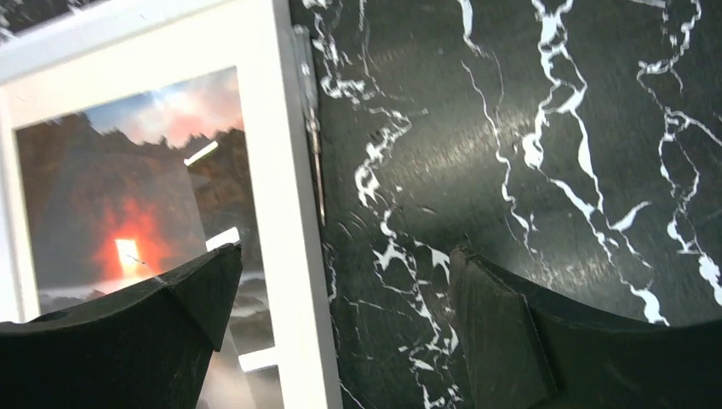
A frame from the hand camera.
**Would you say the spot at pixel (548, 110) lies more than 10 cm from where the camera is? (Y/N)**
Y

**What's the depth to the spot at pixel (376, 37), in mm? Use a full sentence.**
The estimated depth of the spot at pixel (376, 37) from the camera is 247 mm.

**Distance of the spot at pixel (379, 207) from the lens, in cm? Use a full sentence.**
The spot at pixel (379, 207) sits 25.2 cm from the camera.

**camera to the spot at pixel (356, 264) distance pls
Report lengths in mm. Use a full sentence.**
The spot at pixel (356, 264) appears at a camera distance of 259 mm.

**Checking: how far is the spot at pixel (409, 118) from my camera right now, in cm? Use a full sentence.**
The estimated depth of the spot at pixel (409, 118) from the camera is 24.3 cm.

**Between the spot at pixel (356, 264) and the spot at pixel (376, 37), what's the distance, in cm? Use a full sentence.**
The 3D distance between the spot at pixel (356, 264) and the spot at pixel (376, 37) comes to 15.5 cm.

